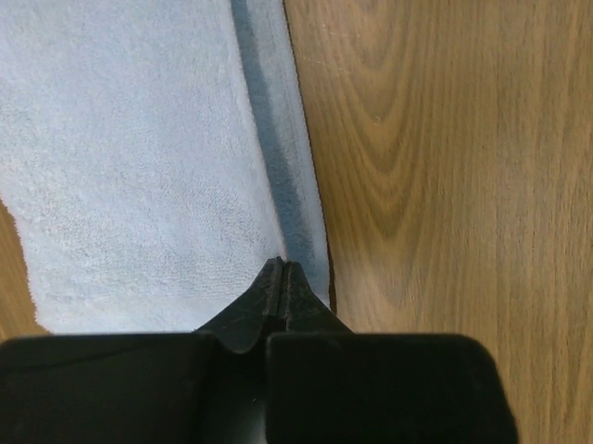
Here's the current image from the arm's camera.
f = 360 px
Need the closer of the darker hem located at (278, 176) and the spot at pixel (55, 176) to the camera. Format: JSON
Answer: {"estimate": "darker hem located at (278, 176)"}
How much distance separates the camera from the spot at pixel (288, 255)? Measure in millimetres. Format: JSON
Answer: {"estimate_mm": 171}
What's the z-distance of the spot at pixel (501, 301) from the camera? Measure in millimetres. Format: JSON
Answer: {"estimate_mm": 157}
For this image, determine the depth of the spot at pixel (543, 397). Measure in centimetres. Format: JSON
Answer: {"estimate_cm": 16.7}
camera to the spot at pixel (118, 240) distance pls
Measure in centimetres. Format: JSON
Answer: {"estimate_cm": 19.0}
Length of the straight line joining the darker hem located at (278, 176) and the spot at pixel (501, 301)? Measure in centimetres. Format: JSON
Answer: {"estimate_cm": 11.2}
